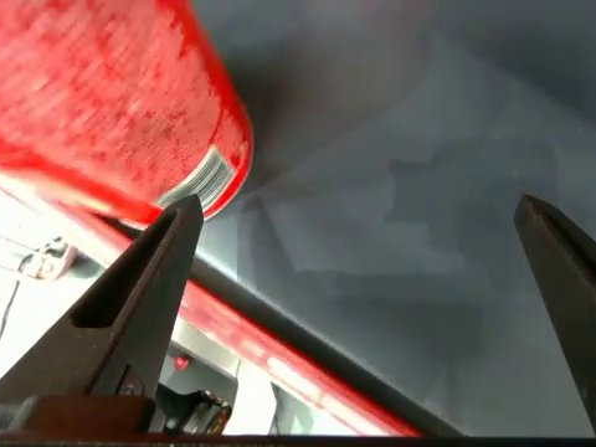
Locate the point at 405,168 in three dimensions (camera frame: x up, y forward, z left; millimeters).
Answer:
(23, 165, -45)

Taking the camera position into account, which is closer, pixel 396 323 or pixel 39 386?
pixel 39 386

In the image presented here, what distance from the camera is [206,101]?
0.402 feet

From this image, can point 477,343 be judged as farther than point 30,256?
No

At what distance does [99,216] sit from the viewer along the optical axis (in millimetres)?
161

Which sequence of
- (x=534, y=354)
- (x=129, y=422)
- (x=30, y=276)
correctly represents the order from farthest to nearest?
1. (x=30, y=276)
2. (x=534, y=354)
3. (x=129, y=422)

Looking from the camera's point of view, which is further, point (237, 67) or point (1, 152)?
point (237, 67)

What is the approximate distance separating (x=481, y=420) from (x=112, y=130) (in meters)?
0.154

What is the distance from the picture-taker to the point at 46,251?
4.089 ft

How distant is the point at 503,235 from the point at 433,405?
71 mm

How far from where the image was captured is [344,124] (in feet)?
0.559

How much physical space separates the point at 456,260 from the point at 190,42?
120 mm

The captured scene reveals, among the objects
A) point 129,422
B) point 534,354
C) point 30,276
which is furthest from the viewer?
point 30,276

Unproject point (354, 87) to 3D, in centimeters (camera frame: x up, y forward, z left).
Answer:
(5.8, 17.3, -2.5)

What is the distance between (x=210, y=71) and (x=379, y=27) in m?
0.093

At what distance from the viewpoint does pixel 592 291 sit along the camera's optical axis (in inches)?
3.25

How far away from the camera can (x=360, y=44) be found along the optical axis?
0.176 meters

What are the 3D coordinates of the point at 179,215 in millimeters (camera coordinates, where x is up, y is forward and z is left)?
(2, 115, 32)

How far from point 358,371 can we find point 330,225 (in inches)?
2.25

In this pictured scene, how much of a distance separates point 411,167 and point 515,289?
64 millimetres

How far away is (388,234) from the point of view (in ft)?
0.529

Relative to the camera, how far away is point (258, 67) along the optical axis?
6.96 inches

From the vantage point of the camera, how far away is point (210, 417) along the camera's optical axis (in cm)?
97.3
